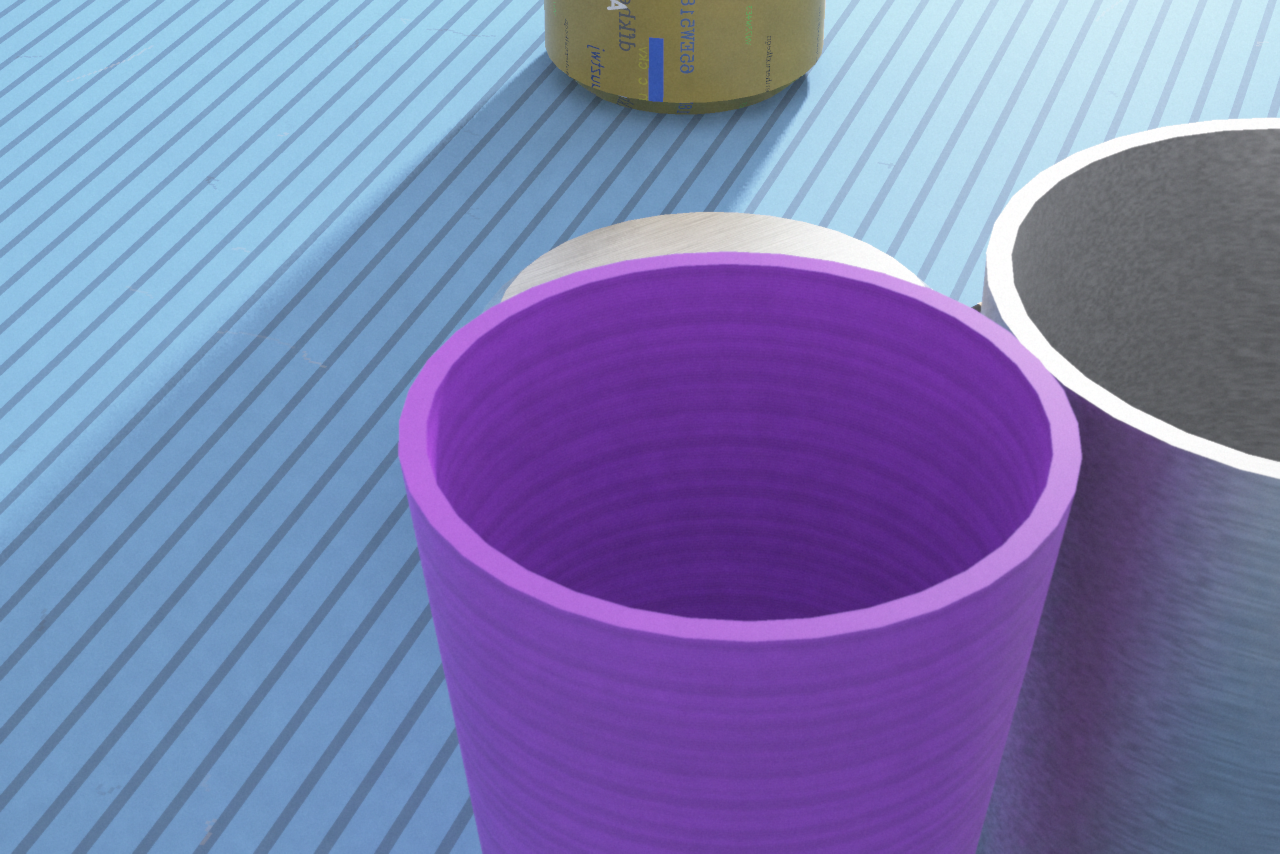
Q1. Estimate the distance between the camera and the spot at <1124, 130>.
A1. Estimated at 0.527 m.

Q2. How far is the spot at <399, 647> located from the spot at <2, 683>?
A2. About 0.064 m apart.

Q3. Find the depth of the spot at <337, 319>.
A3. It's about 0.459 m away.

